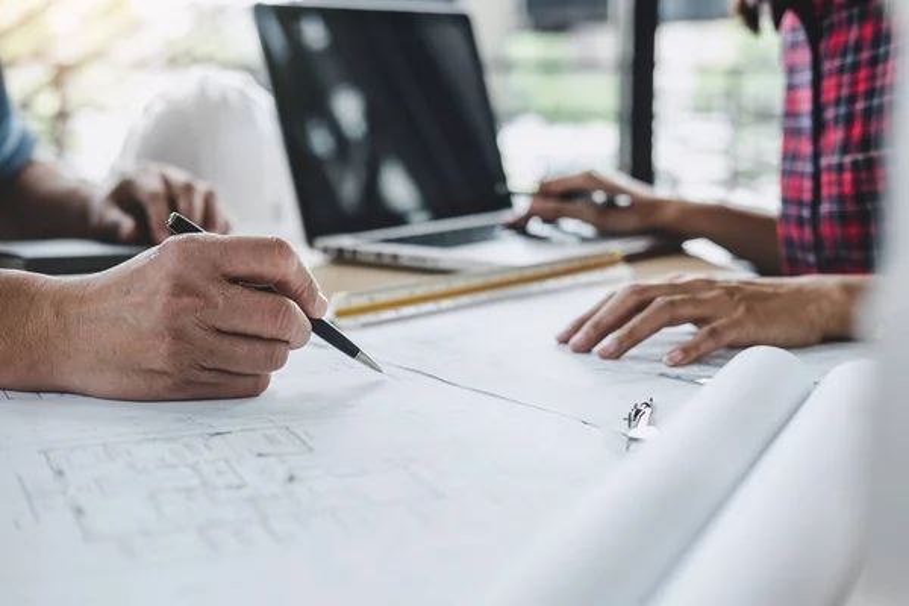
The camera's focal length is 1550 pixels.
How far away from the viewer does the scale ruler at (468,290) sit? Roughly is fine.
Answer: 112 cm.
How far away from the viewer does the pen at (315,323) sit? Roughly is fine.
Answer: 91 cm.
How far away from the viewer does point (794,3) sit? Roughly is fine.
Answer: 134 cm.
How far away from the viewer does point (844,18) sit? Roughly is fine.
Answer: 131 cm.
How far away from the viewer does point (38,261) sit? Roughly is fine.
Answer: 114 cm.
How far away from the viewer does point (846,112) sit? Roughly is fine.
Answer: 132 cm.
